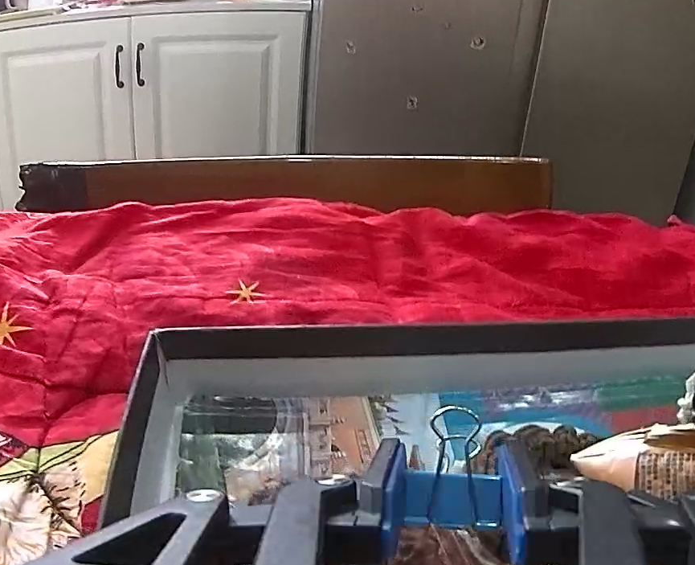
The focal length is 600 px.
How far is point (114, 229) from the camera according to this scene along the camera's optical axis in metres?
0.364

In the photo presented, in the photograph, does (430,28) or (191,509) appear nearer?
(191,509)

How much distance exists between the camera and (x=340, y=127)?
1.203 meters

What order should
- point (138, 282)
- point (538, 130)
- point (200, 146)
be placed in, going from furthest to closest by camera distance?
point (200, 146) > point (538, 130) > point (138, 282)

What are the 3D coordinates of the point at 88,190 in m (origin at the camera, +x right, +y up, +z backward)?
(-0.223, 0.079, -0.474)

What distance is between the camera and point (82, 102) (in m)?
1.445

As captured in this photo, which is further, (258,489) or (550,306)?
(550,306)

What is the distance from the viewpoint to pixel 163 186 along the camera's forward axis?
49.7 cm

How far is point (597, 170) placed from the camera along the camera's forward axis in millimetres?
1274

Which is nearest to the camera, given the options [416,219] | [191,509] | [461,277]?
[191,509]

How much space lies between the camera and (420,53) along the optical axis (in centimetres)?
112.6

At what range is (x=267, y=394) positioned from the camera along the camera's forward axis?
241 millimetres

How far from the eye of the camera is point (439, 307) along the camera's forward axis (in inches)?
12.15

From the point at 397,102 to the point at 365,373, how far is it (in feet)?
3.348

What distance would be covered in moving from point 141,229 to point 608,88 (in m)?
1.134

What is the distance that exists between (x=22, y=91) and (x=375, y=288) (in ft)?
4.940

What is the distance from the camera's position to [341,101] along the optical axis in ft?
3.846

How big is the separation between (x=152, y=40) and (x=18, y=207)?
1.093 m

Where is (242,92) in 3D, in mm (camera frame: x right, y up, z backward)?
(-283, 487, -1485)

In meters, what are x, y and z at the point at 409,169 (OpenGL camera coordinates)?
(0.051, 0.097, -0.503)

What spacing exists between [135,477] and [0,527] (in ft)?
0.221

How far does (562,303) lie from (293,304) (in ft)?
0.501

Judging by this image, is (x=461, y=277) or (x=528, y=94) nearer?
(x=461, y=277)
